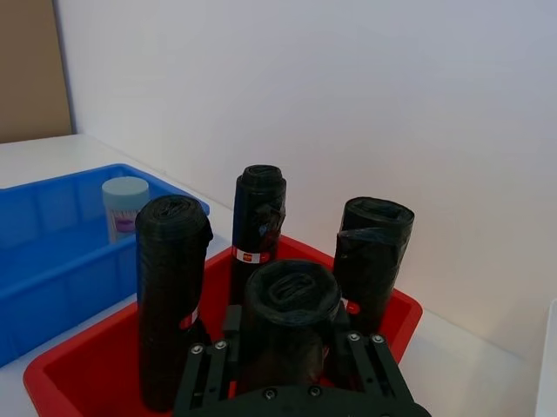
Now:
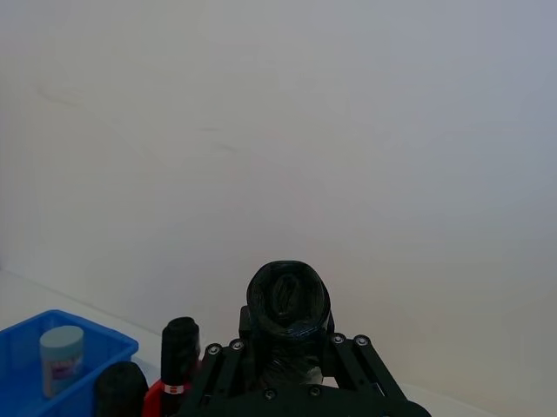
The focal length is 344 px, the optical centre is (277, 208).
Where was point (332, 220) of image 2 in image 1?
[502, 47]
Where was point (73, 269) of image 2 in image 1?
[147, 133]
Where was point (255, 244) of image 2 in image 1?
[365, 93]
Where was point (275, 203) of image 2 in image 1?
[406, 27]
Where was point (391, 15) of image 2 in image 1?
out of view
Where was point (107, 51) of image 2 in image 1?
out of view
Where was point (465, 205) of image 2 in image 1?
out of view
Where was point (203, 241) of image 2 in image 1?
[293, 91]
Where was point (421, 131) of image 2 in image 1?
out of view
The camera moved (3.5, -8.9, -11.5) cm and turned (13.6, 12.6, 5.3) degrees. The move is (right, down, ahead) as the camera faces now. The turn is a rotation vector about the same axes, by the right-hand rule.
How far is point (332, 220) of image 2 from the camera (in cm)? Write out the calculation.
In image 1: (502, 47)
Lens distortion: small
Without the rotation = (502, 47) rotated by (-13.6, -12.6, -5.3) degrees = (385, 136)
Disparity in y = 136 - 220 = -84 px
Pixels from centre = 136 - 208 = -72 px
Depth = (focal length * move down - pixels from centre * move ahead) / disparity = (344 * (-8.9) - (-72) * (-11.5)) / (-84) = (-3061.6 - 828) / (-84) = -3889.6 / (-84) = 46.3 cm
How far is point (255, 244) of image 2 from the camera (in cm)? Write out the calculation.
In image 1: (365, 93)
Lens distortion: small
Without the rotation = (365, 93) rotated by (-13.6, -12.6, -5.3) degrees = (278, 177)
Disparity in y = 177 - 244 = -67 px
Pixels from centre = 177 - 208 = -31 px
Depth = (focal length * move down - pixels from centre * move ahead) / disparity = (344 * (-8.9) - (-31) * (-11.5)) / (-67) = (-3061.6 - 356.5) / (-67) = -3418.1 / (-67) = 51.0 cm
